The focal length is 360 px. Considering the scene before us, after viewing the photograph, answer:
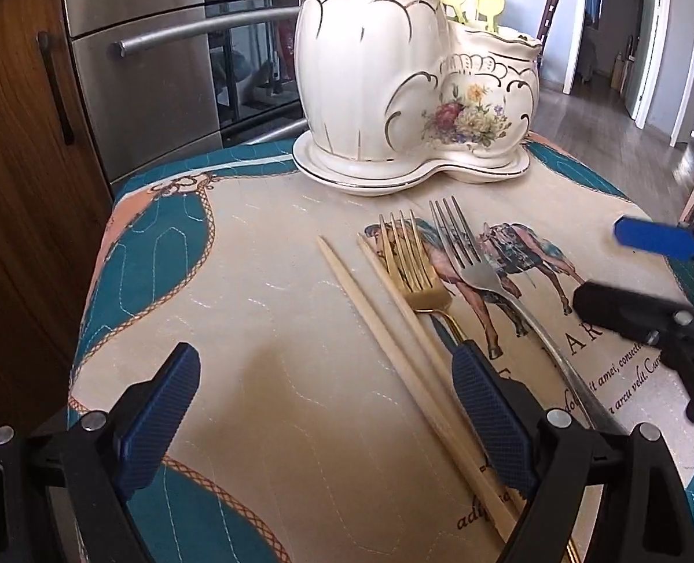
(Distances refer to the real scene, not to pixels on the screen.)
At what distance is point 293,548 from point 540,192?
284mm

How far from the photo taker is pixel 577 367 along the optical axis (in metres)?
0.15

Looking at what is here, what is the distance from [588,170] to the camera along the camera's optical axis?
29.6 cm

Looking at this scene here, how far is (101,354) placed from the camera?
137mm

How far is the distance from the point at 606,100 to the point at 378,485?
4.50 metres

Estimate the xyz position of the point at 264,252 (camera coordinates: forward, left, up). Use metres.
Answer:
(0.193, 0.046, 0.016)

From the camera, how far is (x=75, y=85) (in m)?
0.28

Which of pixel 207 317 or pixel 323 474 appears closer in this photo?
pixel 323 474

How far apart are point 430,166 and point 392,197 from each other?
34 millimetres

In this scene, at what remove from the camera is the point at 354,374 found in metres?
0.15

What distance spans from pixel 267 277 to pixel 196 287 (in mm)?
38

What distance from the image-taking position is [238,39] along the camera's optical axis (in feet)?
1.43

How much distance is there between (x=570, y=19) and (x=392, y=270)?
12.223 feet

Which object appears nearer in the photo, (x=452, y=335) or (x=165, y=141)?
(x=452, y=335)

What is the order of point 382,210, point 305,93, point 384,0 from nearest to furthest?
1. point 384,0
2. point 305,93
3. point 382,210

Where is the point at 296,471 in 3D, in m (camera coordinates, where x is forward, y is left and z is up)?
(0.116, 0.017, -0.070)

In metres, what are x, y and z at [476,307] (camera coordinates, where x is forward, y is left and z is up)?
(0.173, -0.066, -0.014)

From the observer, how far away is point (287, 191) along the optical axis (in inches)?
9.20

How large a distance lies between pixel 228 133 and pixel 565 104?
2.99 m

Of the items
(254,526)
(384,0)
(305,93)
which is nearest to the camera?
(254,526)

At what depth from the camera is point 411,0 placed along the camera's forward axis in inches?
5.32

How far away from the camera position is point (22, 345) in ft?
1.21

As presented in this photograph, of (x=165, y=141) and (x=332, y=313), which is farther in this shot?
(x=165, y=141)
